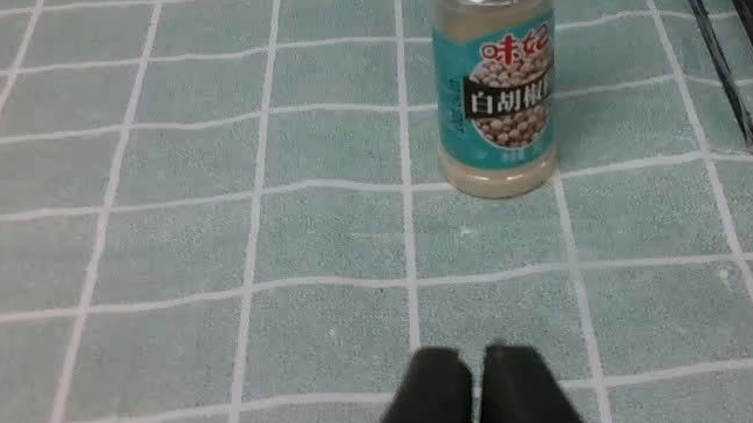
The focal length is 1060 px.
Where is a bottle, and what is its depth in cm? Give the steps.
Location: (493, 19)
Endpoints: (432, 20), (552, 23)
Apparent size = √((552 − 432)² + (23 − 20)²) = 120 px
True size ≈ 3.4 cm
Depth = focal length × true size / apparent size = 1060 × 3.4 / 120 = 30.0 cm
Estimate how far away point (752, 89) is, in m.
0.360
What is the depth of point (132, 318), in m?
0.296
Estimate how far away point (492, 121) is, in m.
0.308
